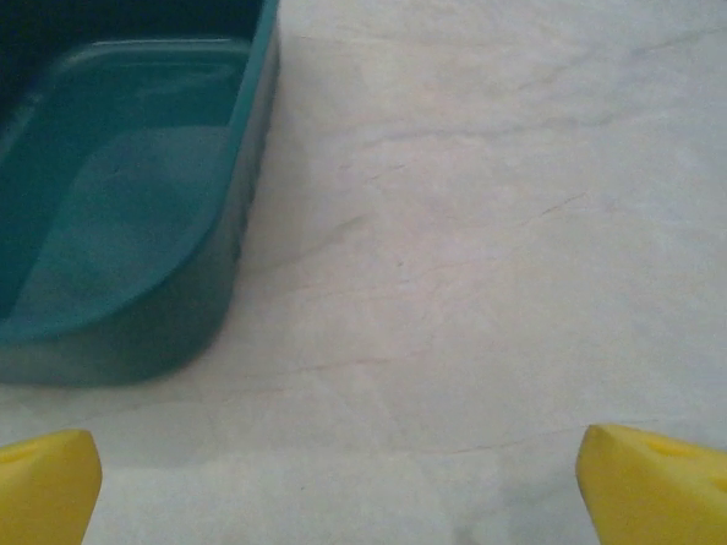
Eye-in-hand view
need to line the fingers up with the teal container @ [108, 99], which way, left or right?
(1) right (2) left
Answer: (2) left
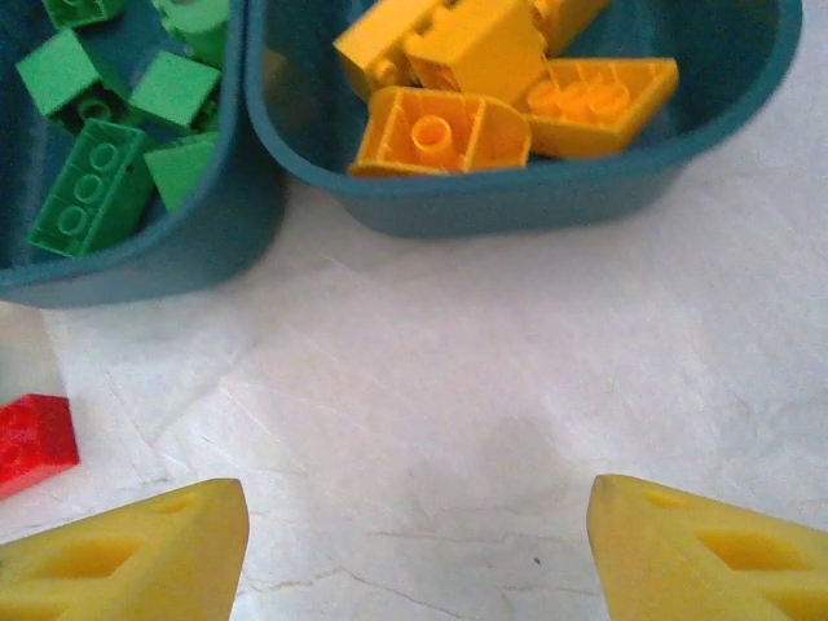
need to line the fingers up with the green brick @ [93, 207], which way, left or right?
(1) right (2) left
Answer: (2) left
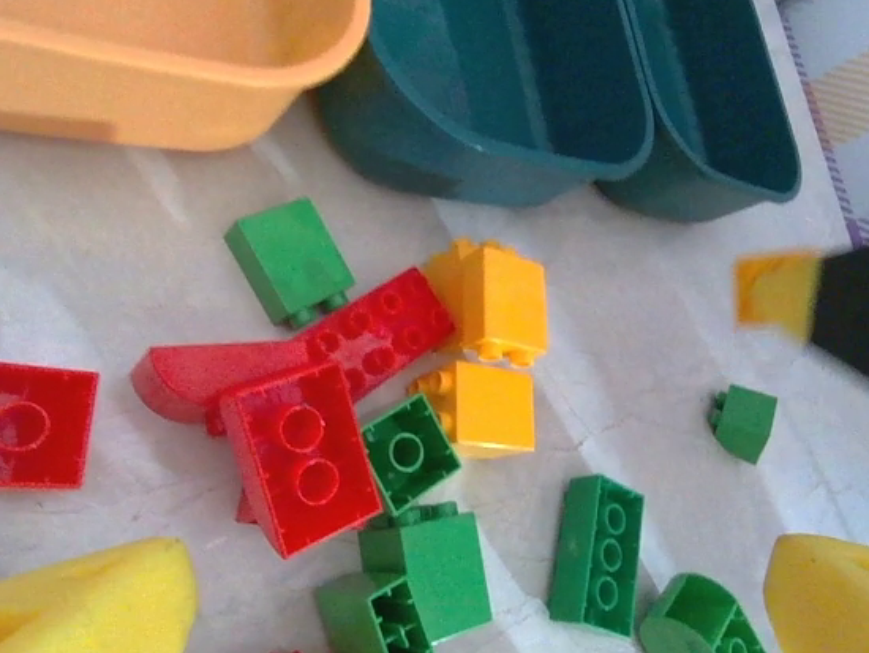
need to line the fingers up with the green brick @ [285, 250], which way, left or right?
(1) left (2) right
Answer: (1) left
